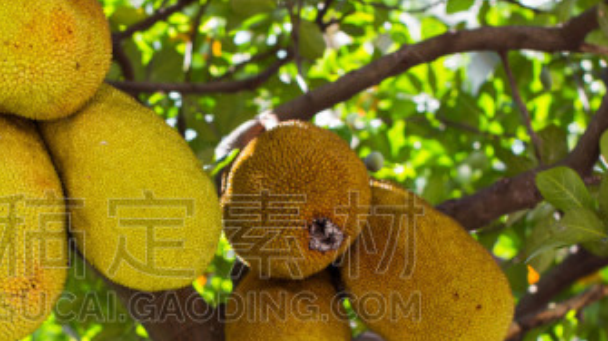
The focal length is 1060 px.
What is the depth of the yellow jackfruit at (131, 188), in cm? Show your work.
Endpoints: (79, 110), (190, 286)
Actual span ~ 24.4 cm
Span in the image = sqrt((190 - 79)**2 + (286 - 110)**2) = 208 px
Distance from the camera = focal length * actual span / span in the image = 1060 * 24.4 / 208 = 124.3 cm
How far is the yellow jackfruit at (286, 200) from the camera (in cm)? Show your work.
Endpoints: (295, 121), (295, 280)
Actual span ~ 22.3 cm
Span in the image = 280 - 121 = 159 px
Distance from the camera = focal length * actual span / span in the image = 1060 * 22.3 / 159 = 148.7 cm
